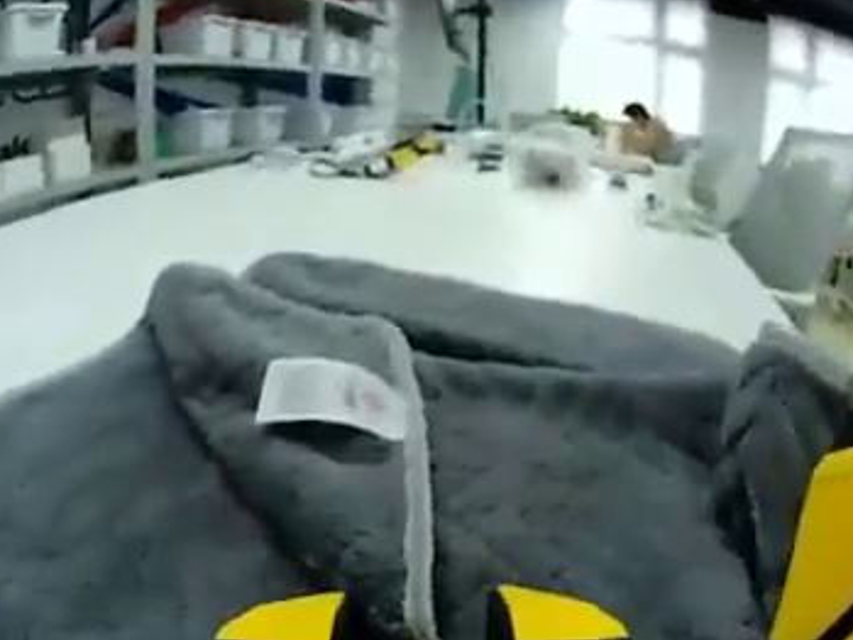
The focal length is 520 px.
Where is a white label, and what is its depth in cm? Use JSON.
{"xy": [333, 399], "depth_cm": 17.8}
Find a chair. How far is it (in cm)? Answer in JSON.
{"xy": [795, 208], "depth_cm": 84.0}
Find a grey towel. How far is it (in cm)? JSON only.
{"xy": [551, 443], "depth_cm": 19.7}
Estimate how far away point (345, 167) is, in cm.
98.4
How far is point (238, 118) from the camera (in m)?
2.900
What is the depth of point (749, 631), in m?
0.110
